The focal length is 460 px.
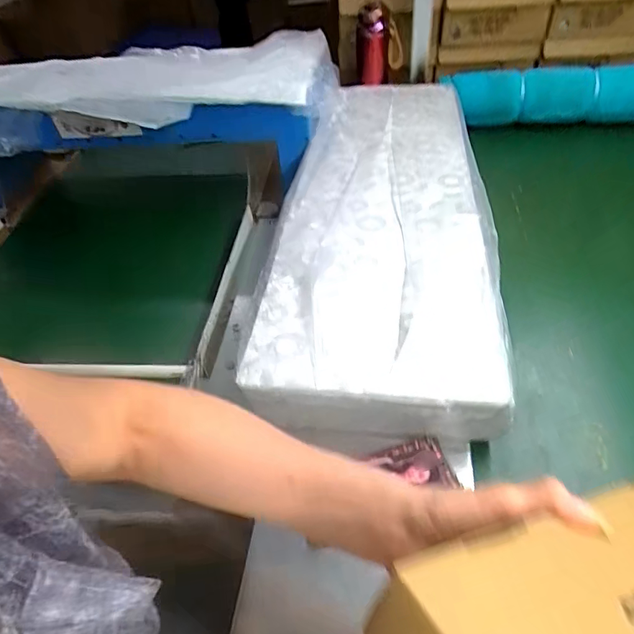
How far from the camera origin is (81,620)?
201 millimetres

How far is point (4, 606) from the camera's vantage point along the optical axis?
168mm

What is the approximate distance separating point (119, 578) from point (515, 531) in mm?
196

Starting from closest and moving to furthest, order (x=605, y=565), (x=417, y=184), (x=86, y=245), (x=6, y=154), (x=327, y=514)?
(x=605, y=565) → (x=327, y=514) → (x=417, y=184) → (x=6, y=154) → (x=86, y=245)

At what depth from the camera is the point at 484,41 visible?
3.633 ft

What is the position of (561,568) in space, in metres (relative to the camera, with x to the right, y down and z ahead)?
(0.116, 0.119, 0.219)

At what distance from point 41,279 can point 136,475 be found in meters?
1.077

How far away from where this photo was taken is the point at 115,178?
1.097 meters

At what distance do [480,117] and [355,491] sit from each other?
104.6cm

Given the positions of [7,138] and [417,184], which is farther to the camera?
[7,138]

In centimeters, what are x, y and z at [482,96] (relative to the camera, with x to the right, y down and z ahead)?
(39.2, -52.4, 109.9)

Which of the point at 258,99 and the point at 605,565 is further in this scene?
the point at 258,99

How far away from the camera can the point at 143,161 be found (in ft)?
3.303

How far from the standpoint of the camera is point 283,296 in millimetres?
624

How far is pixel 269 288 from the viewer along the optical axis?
638 millimetres

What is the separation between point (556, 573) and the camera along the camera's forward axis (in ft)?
0.706

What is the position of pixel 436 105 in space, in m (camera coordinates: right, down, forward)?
(0.252, -0.446, 0.978)

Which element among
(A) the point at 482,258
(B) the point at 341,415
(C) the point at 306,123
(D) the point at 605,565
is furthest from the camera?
(C) the point at 306,123

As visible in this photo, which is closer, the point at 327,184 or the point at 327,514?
the point at 327,514

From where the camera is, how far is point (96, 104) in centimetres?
86.6

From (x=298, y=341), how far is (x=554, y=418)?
33.6cm

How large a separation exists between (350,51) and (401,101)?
22.3cm

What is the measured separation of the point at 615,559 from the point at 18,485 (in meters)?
0.287
